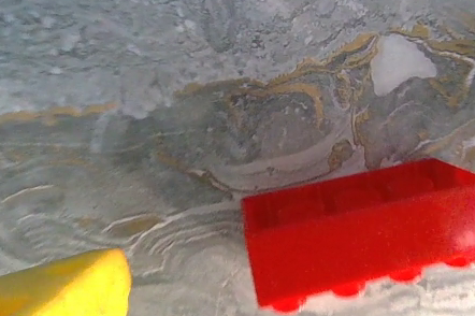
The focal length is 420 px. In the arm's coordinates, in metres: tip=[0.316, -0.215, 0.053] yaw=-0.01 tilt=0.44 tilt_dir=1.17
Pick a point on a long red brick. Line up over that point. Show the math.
Long red brick: pixel (366, 231)
Going straight down, the gripper lands at: (302, 259)
Gap right in the image ≈ 0.016 m
Gap up in the image ≈ 0.006 m
Image right, in the arm's axes = (cos(yaw), sin(yaw)) = (cos(-0.01), sin(-0.01)) = (1.000, -0.010)
Image up, in the arm's axes = (-sin(yaw), cos(yaw)) = (0.010, 1.000)
Move = gap right · image right + gap up · image up = 0.016 · (1.000, -0.010) + 0.006 · (0.010, 1.000) = (0.016, 0.006) m
New position = tip + move = (0.316, -0.215) + (0.016, 0.006) = (0.332, -0.209) m
Length of the move = √(0.016² + 0.006²) = 0.017 m
Lined up before moving (within 0.02 m)? 0.017 < 0.02, so yes
